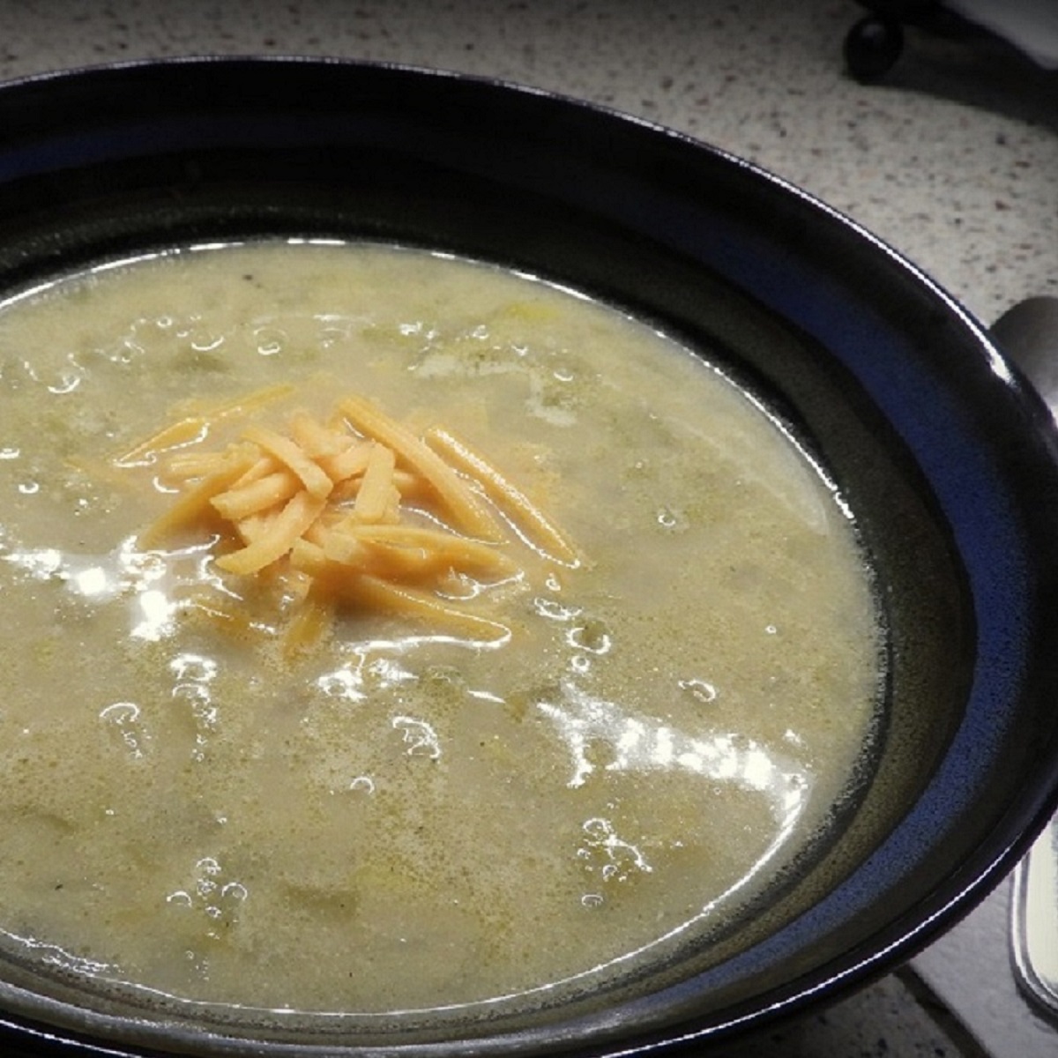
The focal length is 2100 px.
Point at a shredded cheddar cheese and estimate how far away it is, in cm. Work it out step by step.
Position in the image: (348, 515)
Endpoints: (113, 461), (577, 560)
Apparent span = √((577 − 113)² + (560 − 461)²) = 474 px
True span ≈ 7.2 cm
Depth = focal length × true span / apparent span = 2100 × 7.2 / 474 = 31.9 cm
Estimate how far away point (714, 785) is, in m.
0.299
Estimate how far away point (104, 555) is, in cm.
31.6
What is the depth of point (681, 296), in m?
0.375
